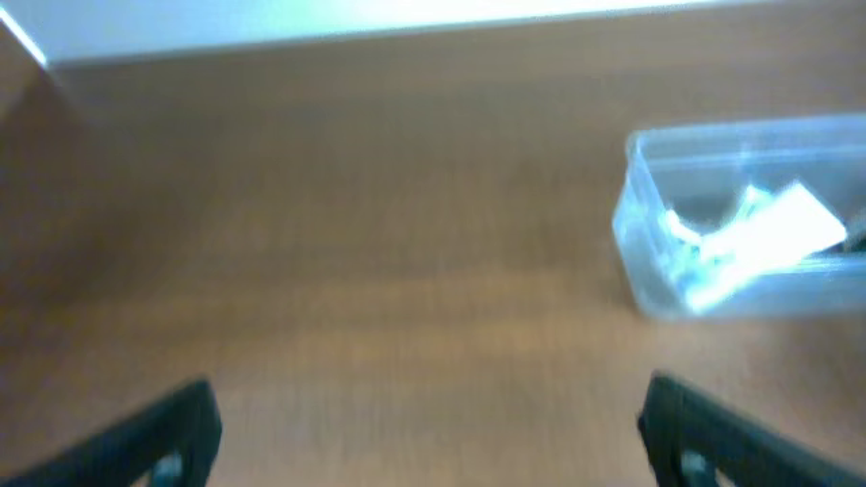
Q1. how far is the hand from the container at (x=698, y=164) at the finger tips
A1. 36.9 centimetres

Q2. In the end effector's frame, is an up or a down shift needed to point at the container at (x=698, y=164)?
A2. down

